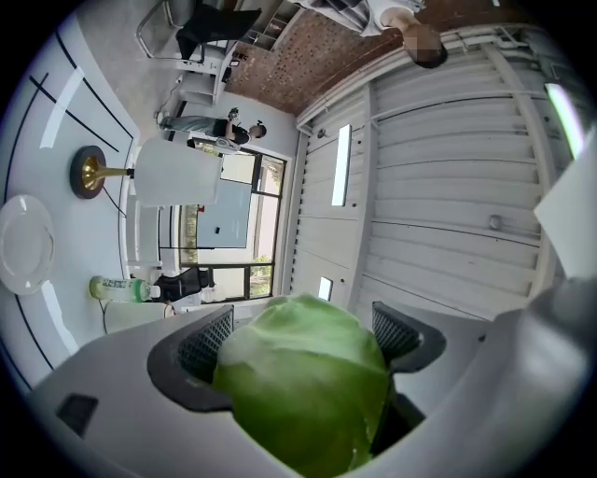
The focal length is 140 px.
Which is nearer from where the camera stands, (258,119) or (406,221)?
(406,221)

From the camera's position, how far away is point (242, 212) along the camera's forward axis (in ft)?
7.811

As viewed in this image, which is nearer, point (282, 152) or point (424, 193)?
point (424, 193)

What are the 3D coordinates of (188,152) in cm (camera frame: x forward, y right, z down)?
(21.7, -22.8, -17.7)

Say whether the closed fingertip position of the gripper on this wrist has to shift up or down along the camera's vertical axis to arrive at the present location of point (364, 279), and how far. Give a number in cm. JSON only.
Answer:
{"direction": "down", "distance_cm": 50.1}

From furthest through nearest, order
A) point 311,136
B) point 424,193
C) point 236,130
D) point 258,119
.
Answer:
point 311,136 > point 258,119 > point 236,130 > point 424,193

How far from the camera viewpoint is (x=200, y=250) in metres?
2.583

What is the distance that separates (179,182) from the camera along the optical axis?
8.69 inches

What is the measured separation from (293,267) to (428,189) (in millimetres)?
2992

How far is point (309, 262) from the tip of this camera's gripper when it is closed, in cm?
279.3

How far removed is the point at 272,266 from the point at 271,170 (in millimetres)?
2389

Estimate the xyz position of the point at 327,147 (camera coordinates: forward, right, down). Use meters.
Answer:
(2.463, 0.537, -1.812)

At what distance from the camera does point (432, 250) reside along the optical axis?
1.117m

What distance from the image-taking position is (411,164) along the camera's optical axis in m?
1.263

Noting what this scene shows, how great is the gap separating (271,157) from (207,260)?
2.760m

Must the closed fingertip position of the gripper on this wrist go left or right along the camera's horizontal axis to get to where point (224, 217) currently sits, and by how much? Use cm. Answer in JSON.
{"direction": "left", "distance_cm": 130.8}

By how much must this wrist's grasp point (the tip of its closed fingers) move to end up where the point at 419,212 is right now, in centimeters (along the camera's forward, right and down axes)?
(112.4, 126.0, -33.9)

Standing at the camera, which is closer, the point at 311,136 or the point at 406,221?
the point at 406,221

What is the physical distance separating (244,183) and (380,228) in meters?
2.252

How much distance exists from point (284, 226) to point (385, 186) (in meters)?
2.275

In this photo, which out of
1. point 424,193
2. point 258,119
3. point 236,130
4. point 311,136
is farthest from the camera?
point 311,136

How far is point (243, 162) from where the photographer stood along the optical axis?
2.816 m

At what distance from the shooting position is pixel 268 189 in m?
3.195

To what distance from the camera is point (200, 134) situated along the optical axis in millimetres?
2036

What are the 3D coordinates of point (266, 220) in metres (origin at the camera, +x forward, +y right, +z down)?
(3.304, -0.818, -0.438)

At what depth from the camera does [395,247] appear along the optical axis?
4.775 ft

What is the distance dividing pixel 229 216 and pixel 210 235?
461mm
